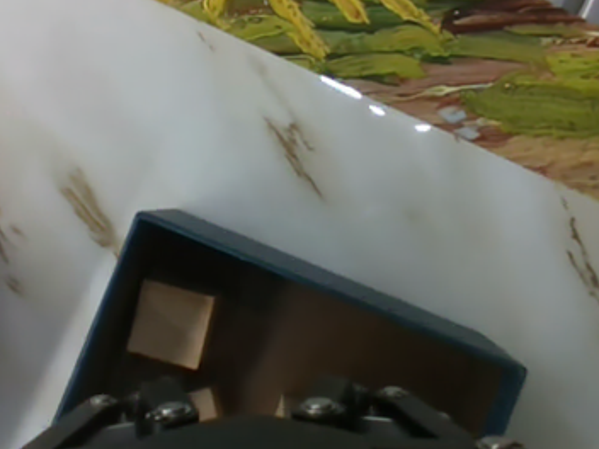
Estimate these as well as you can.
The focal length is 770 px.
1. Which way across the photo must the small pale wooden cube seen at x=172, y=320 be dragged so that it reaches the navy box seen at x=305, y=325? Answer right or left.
Right
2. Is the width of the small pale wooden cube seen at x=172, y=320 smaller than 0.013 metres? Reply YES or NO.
NO
